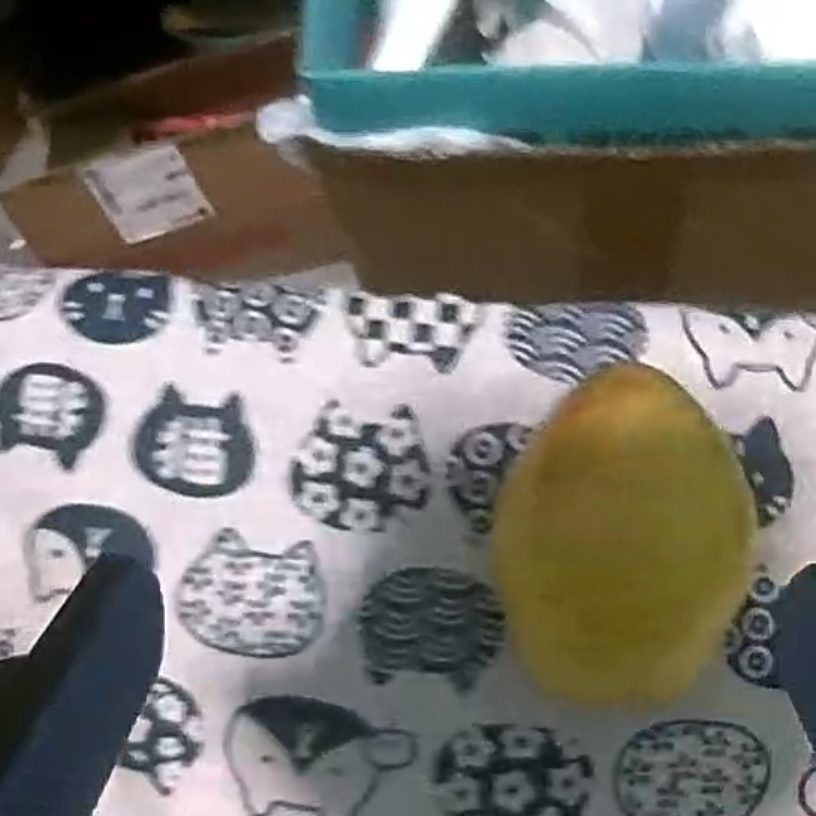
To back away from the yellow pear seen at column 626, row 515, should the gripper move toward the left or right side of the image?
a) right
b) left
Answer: b
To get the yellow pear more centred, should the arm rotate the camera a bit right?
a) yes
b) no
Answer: a
